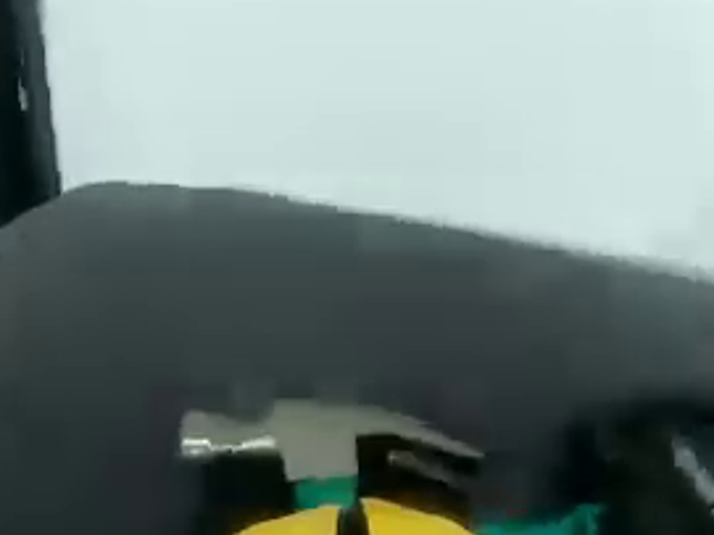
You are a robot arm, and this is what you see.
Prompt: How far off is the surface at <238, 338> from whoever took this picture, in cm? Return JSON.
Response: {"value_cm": 26.3}

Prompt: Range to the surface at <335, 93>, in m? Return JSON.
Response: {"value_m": 0.370}

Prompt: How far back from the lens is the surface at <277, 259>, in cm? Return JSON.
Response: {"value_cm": 32.6}

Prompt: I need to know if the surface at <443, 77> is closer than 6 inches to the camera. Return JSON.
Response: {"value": false}

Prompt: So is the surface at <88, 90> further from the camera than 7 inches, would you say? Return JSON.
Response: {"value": true}

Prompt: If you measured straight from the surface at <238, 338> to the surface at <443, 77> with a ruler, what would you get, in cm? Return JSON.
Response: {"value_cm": 21.4}

